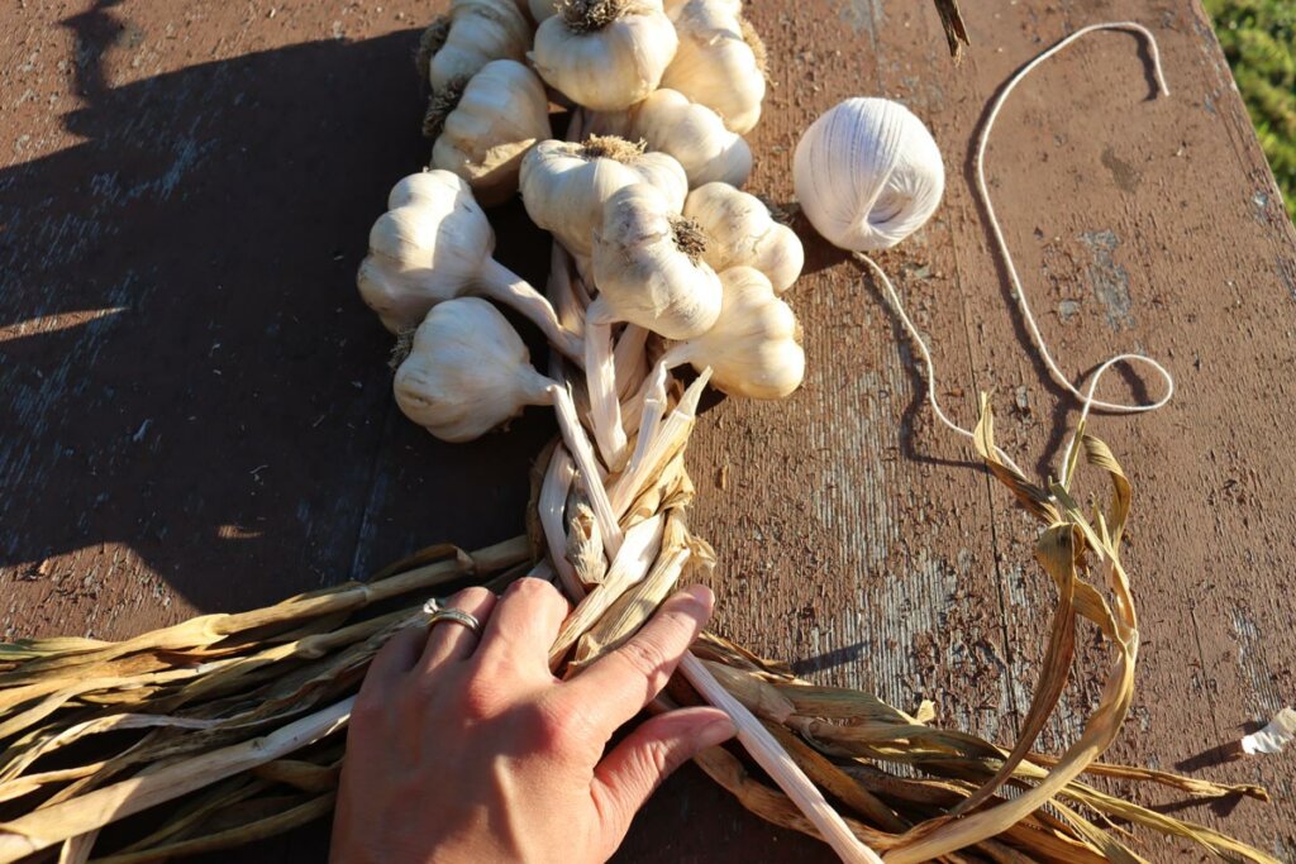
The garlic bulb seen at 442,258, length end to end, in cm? 9.4 cm.
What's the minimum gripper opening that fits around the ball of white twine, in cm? 6.3 cm.
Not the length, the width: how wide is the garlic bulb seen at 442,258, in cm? 5.7 cm.
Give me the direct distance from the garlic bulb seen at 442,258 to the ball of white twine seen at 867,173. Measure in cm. 17.8 cm.
